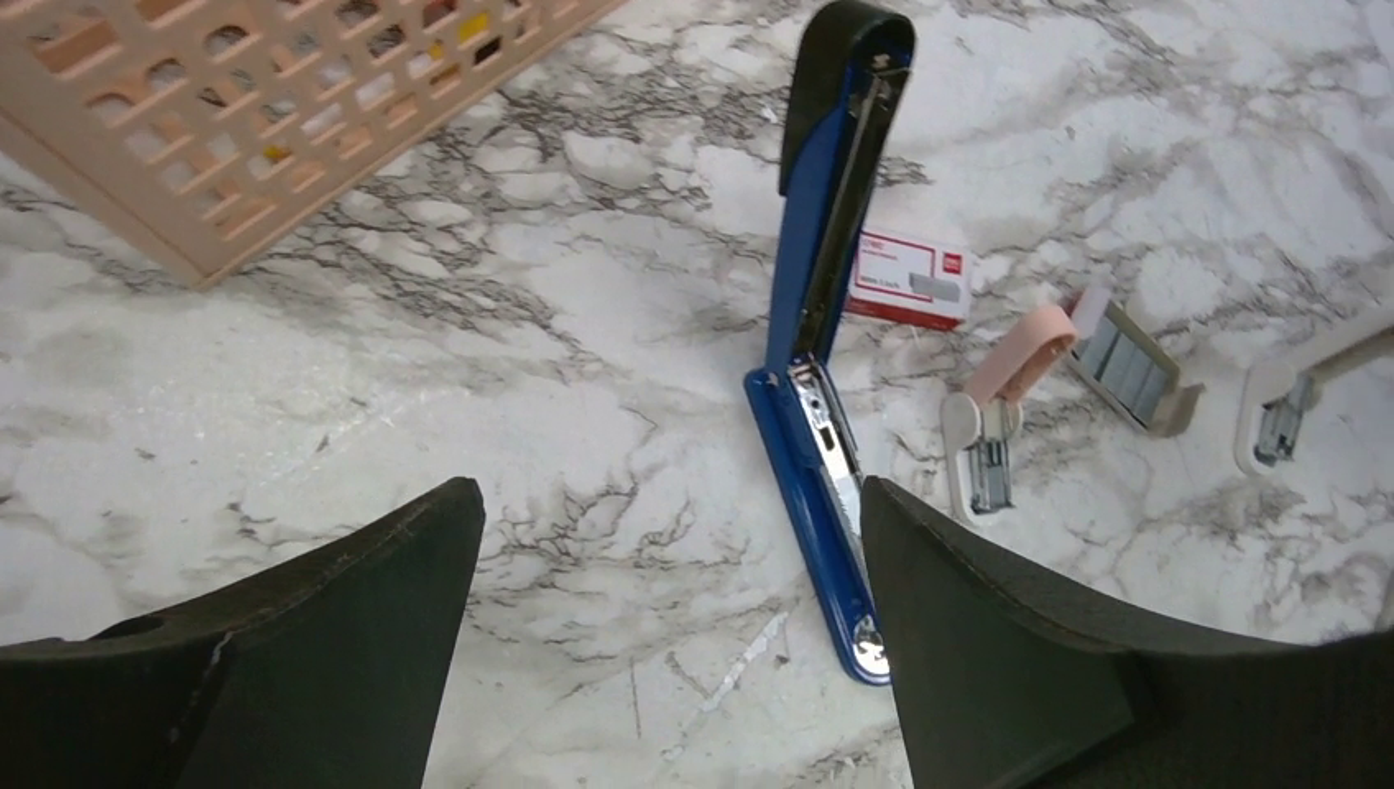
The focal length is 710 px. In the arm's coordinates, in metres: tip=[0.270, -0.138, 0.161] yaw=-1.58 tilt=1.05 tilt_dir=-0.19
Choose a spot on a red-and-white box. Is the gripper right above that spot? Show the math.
Red-and-white box: at (913, 286)
Going straight down, the gripper lands at: (569, 502)
Gap right in the picture ≈ 0.155 m
Gap up in the picture ≈ 0.100 m
Picture right, in the arm's axes = (cos(yaw), sin(yaw)) = (cos(-1.58), sin(-1.58)) = (-0.009, -1.000)
Picture up, in the arm's axes = (-sin(yaw), cos(yaw)) = (1.000, -0.009)
Move = gap right × picture right + gap up × picture up = 0.155 × (-0.009, -1.000) + 0.100 × (1.000, -0.009) = (0.099, -0.156) m
New position = tip + move = (0.270, -0.138) + (0.099, -0.156) = (0.369, -0.294) m
Length of the move = √(0.099² + (-0.156)²) = 0.185 m
Lined up (within 0.02 m)? 0.185 ≥ 0.02, so no
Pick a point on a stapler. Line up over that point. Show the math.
Stapler: at (858, 36)
Going straight down, the gripper lands at: (569, 502)
Gap right in the picture ≈ 0.053 m
Gap up in the picture ≈ 0.120 m
Picture right, in the arm's axes = (cos(yaw), sin(yaw)) = (cos(-1.58), sin(-1.58)) = (-0.009, -1.000)
Picture up, in the arm's axes = (-sin(yaw), cos(yaw)) = (1.000, -0.009)
Move = gap right × picture right + gap up × picture up = 0.053 × (-0.009, -1.000) + 0.120 × (1.000, -0.009) = (0.120, -0.054) m
New position = tip + move = (0.270, -0.138) + (0.120, -0.054) = (0.390, -0.192) m
Length of the move = √(0.120² + (-0.054)²) = 0.132 m
Lined up to begin with (within 0.02 m)? 0.132 ≥ 0.02, so no
